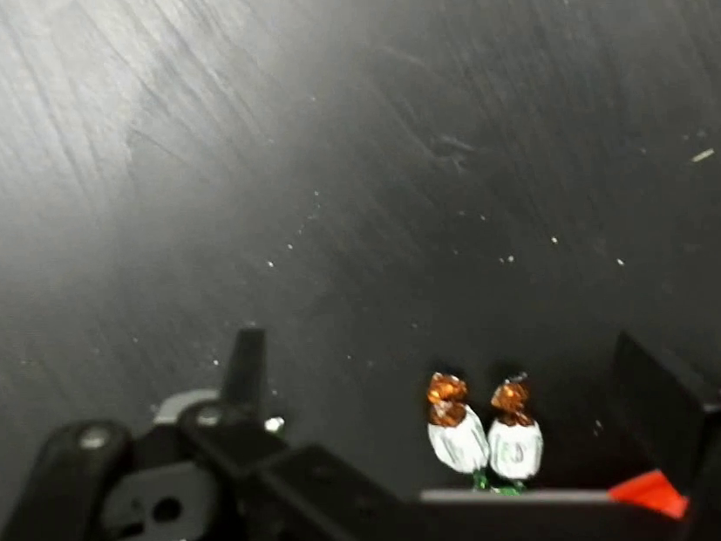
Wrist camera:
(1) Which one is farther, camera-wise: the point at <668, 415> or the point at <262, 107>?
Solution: the point at <262, 107>
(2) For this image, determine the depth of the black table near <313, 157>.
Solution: approx. 9.7 inches
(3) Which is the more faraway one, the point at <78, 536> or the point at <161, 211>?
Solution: the point at <161, 211>
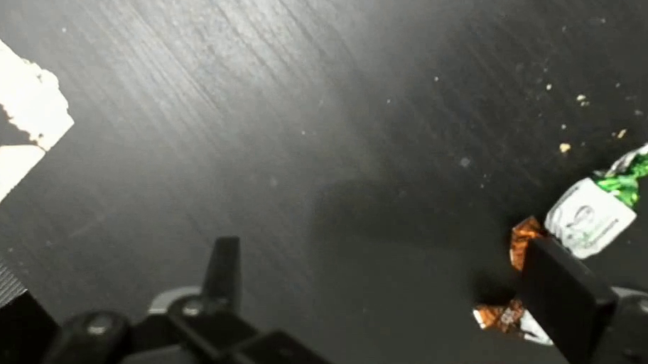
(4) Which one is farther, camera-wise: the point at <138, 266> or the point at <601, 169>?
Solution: the point at <138, 266>
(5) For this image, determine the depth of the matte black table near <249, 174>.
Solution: approx. 8.1 inches
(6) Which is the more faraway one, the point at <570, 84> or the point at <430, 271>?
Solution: the point at <430, 271>
